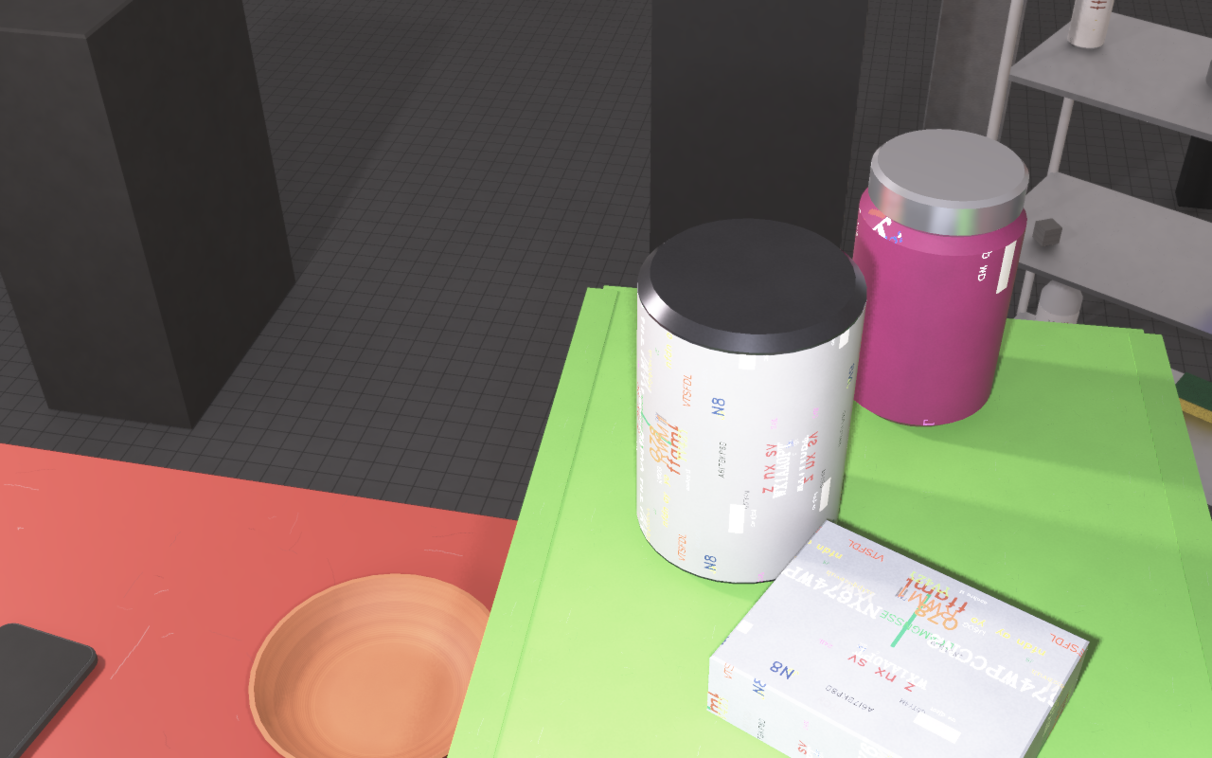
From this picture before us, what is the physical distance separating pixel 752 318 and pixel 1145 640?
0.584 ft

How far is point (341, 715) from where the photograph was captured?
2.585 feet

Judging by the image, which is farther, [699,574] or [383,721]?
[383,721]

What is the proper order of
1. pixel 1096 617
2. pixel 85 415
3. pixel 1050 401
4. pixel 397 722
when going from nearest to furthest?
pixel 1096 617
pixel 1050 401
pixel 397 722
pixel 85 415

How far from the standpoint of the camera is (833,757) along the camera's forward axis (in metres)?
0.404

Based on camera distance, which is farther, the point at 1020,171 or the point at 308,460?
the point at 308,460

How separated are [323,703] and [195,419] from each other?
1567 mm

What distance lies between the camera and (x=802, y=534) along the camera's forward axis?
46.2 centimetres

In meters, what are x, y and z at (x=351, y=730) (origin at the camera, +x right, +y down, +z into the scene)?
(-0.148, 0.204, 0.780)

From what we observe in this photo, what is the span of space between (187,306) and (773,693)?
6.361 ft

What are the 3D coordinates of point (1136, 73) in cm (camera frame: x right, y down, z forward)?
(76.3, -43.9, 193.2)

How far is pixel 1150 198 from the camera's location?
280.2 centimetres

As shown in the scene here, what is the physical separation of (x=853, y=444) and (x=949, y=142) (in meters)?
0.122

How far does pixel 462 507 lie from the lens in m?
2.109

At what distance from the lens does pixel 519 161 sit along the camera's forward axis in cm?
295.5

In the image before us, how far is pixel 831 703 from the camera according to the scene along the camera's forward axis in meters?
0.401

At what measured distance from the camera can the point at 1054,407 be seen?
0.548 meters
